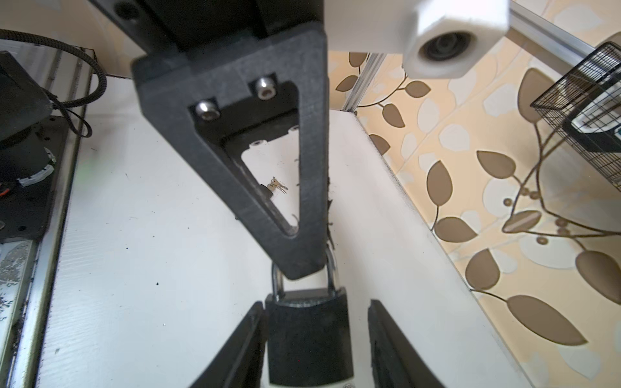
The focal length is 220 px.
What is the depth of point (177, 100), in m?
0.068
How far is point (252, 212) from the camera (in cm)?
7.7
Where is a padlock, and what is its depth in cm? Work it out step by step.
Pixel: (309, 341)
Opposite edges: (268, 321), (348, 314)
Size in pixels = sqrt((348 - 268)^2 + (321 - 314)^2) = 80 px
Physical size: about 2.9 cm
Depth = focal length * physical size / size in pixels = 220 * 2.9 / 80 = 8.0 cm
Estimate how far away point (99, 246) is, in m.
0.285
